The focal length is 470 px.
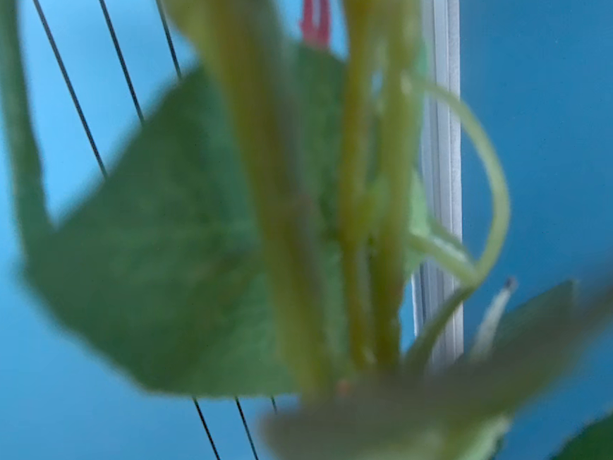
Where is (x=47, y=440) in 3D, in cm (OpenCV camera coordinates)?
(-22.9, 17.8, 43.8)

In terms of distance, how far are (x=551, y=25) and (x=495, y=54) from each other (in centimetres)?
5.8

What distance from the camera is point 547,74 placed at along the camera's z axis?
12.54 inches

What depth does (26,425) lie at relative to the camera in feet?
1.402

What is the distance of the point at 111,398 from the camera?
0.447 meters

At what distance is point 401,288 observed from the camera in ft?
0.297

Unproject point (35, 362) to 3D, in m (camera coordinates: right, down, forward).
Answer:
(-0.221, 0.105, 0.414)

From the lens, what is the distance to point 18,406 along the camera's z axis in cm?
42.0

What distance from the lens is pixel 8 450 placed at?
1.408 feet

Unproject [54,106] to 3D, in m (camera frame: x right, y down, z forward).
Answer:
(-0.171, -0.076, 0.366)

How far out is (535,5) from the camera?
1.034 feet

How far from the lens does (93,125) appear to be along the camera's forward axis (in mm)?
377

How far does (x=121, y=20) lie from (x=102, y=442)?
13.41 inches

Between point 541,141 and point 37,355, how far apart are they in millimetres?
429

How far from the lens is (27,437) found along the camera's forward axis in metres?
0.432

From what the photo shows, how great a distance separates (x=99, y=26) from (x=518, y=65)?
292 millimetres
